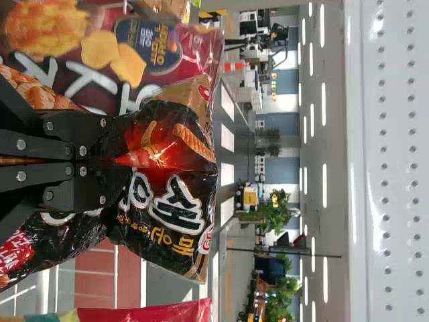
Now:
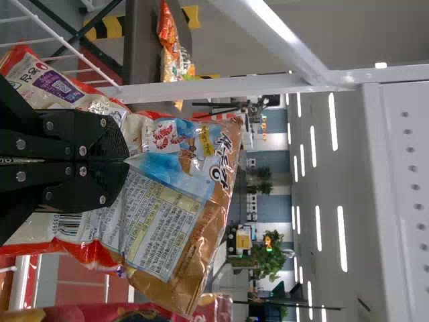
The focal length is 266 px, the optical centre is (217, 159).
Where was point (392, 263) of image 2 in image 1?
out of view
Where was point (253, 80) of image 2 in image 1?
out of view
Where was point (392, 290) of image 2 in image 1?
out of view
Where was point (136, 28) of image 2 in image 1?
out of view
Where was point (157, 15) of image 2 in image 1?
out of view
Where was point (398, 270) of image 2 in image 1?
out of view
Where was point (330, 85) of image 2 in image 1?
out of view
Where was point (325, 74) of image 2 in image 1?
out of view
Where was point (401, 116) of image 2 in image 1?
out of view
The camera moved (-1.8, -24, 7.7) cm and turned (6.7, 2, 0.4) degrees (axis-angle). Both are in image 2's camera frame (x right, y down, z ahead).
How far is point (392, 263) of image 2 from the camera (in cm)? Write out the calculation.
In image 1: out of view, so can't triangulate
Depth: about 21.0 cm
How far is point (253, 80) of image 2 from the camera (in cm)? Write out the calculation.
In image 1: out of view, so can't triangulate
Depth: about 26.3 cm
